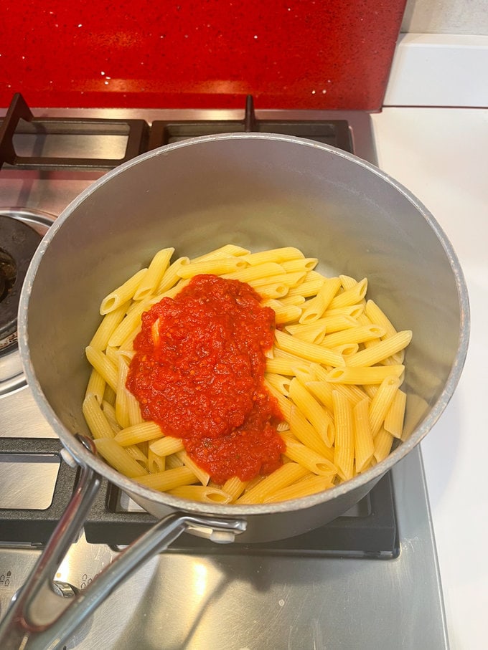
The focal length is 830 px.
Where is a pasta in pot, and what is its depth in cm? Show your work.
Location: (301, 376)
Edge pixels: (88, 382), (401, 373)
Span in the image = sqrt((401 - 88)^2 + (382 - 373)^2) = 313 px
Real span ≈ 17.7 cm
Depth = focal length * real span / span in the image = 830 * 17.7 / 313 = 46.9 cm
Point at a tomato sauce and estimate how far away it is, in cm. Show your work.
Location: (210, 376)
Edge pixels: (187, 284), (242, 479)
Span in the image = sqrt((242 - 187)^2 + (479 - 284)^2) = 203 px
Real span ≈ 11.3 cm
Depth = focal length * real span / span in the image = 830 * 11.3 / 203 = 46.2 cm
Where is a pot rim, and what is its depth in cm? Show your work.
Location: (244, 509)
Edge pixels: (25, 369), (466, 330)
Span in the image = sqrt((466 - 25)^2 + (369 - 330)^2) = 443 px
Real span ≈ 19.9 cm
Depth = focal length * real span / span in the image = 830 * 19.9 / 443 = 37.3 cm
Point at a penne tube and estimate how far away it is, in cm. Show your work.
Location: (343, 436)
Edge pixels: (339, 393), (346, 480)
Span in the image = sqrt((346 - 339)^2 + (480 - 393)^2) = 87 px
Real span ≈ 4.7 cm
Depth = focal length * real span / span in the image = 830 * 4.7 / 87 = 44.8 cm
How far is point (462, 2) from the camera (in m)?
0.541
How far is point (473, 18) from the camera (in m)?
0.550
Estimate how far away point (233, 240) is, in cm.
53.5
